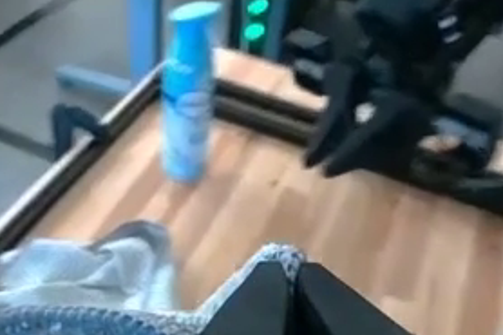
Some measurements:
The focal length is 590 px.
gripper aperture needed for the pale blue spray bottle near 189,69? A rough figure will do. Reply in plain English.

6 cm

What's the 3D distance the pale blue spray bottle near 189,69 to the cloth near 80,292? A rough figure will do. Reply in plain English.

27 cm or so.

